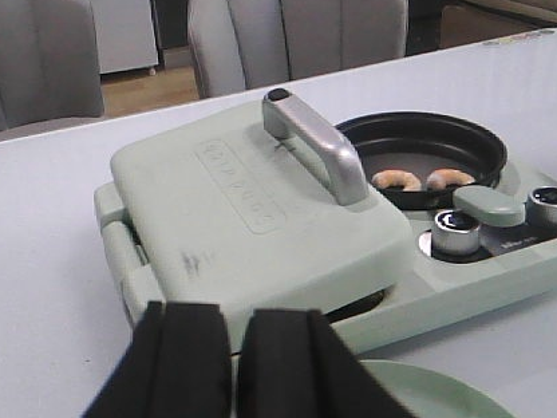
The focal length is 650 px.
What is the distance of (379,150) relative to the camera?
64.9cm

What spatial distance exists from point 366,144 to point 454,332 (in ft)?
0.738

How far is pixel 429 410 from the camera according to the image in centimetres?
43.0

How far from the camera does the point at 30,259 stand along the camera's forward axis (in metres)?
0.610

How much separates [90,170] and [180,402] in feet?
2.336

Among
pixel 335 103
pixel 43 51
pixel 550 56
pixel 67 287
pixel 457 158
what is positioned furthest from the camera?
pixel 43 51

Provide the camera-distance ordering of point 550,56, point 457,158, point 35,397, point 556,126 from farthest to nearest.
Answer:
point 550,56 > point 556,126 > point 457,158 > point 35,397

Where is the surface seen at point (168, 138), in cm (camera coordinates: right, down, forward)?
(-9.6, -6.1, 56.4)

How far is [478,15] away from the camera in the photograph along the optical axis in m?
1.831

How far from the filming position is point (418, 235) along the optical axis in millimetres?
508

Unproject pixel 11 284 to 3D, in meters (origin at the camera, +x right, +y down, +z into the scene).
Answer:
(-0.238, 0.067, 0.577)

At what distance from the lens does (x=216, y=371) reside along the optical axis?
93mm

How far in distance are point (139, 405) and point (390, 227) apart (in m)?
0.355

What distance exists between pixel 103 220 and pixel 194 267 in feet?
0.412

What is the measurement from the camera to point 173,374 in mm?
92

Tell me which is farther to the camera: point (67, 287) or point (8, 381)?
point (67, 287)

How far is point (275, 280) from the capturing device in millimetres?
402

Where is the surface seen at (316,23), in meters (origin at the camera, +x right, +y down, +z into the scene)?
(0.084, -0.408, 1.447)

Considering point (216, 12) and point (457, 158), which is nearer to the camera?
point (457, 158)

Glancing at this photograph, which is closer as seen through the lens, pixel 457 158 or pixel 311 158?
pixel 311 158

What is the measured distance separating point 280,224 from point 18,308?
0.836 feet

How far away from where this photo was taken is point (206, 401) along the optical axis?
3.42 inches

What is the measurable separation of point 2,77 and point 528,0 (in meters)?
1.342
